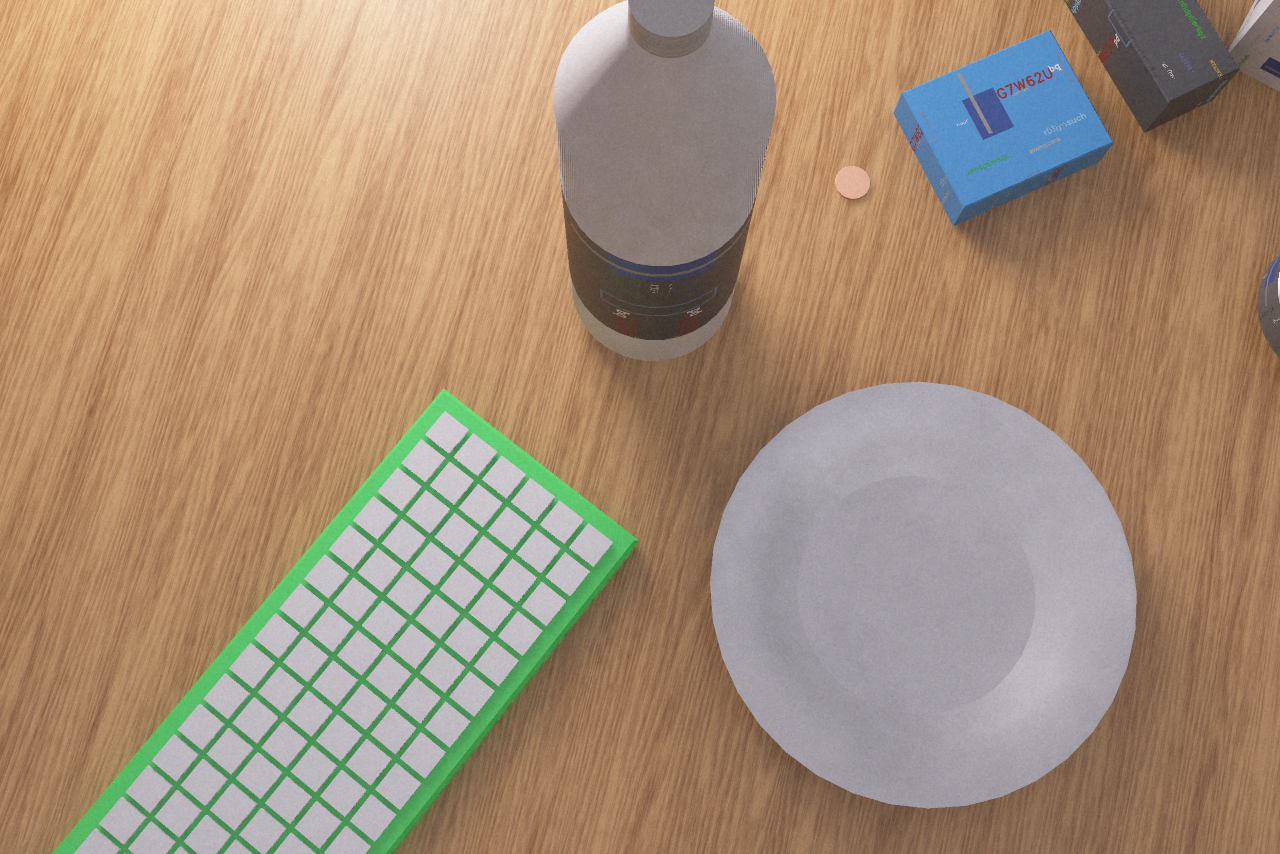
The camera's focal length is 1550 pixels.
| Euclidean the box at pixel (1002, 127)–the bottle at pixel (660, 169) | 31.1 cm |
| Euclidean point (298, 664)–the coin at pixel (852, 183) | 39.0 cm |
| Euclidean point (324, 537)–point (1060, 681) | 37.9 cm |
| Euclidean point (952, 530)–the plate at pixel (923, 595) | 3.8 cm |
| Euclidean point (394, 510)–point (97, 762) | 19.3 cm |
